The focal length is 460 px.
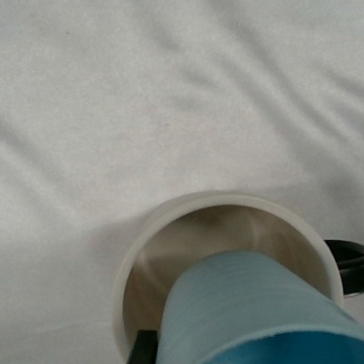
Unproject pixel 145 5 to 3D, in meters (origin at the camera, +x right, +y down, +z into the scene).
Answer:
(-0.020, -0.100, 0.260)

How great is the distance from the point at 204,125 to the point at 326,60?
0.270 feet

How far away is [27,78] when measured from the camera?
0.846 ft

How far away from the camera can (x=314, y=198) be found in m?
0.270

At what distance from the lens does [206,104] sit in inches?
10.41

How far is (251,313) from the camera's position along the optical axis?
0.121 meters

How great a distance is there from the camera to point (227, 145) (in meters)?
0.266

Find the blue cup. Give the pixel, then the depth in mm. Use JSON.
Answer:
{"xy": [279, 348], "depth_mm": 187}

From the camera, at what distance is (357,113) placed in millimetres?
270

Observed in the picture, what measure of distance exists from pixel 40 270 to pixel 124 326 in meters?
0.099

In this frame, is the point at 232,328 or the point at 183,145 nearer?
the point at 232,328

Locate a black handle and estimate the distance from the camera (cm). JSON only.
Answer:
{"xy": [356, 265], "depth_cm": 20.4}

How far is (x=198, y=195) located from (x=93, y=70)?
0.303 ft

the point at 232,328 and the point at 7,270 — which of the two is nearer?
the point at 232,328

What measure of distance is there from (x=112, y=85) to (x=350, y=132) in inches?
5.62

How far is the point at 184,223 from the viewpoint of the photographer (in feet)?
0.863

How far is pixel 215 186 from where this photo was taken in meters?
0.266

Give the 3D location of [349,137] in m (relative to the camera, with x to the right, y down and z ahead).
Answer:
(0.100, -0.026, 0.270)
